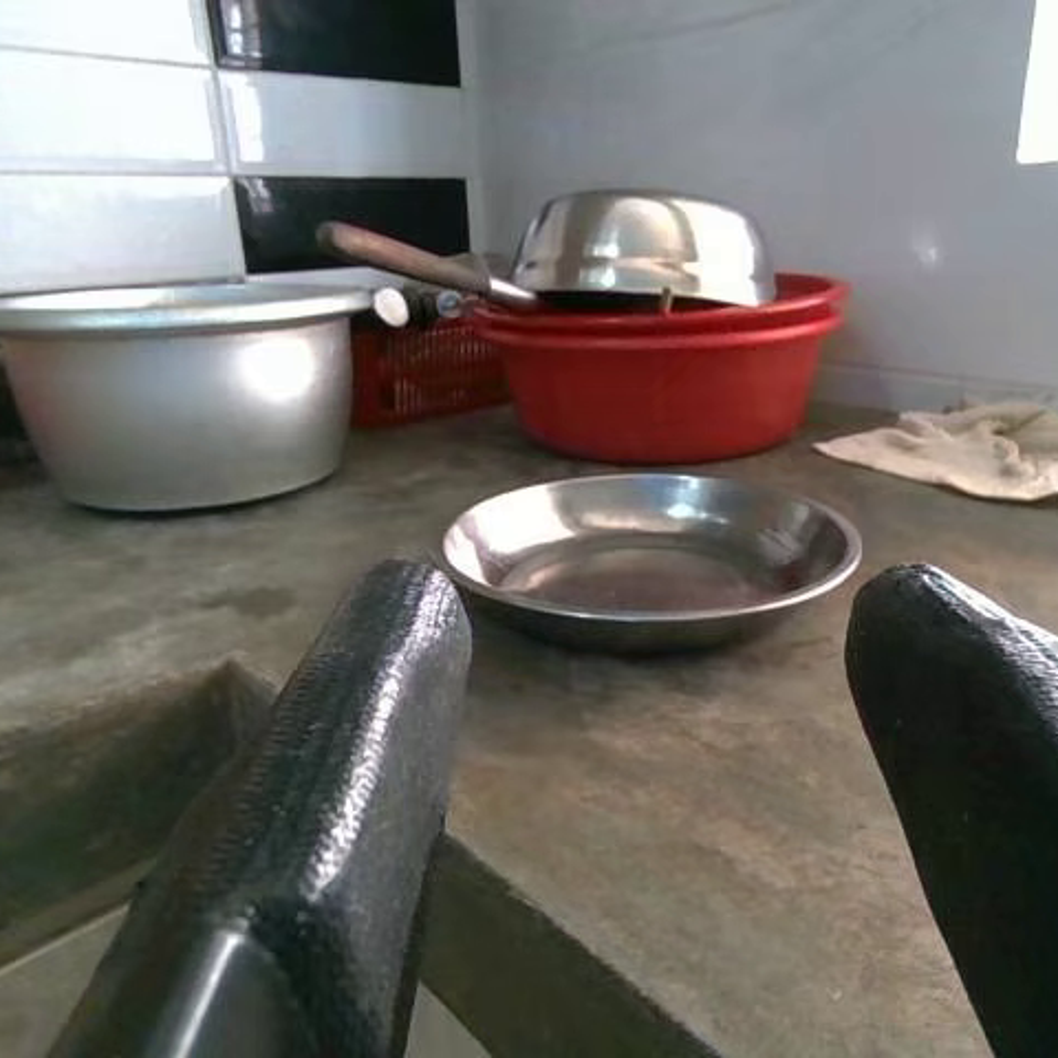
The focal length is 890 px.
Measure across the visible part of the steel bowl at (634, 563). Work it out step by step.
Actual span: about 17.4 cm
Endpoints: (444, 563), (856, 563)
Span in the image = 856 - 444 = 412 px
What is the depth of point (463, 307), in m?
0.67
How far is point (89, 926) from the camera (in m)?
0.35
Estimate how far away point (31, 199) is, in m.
0.76
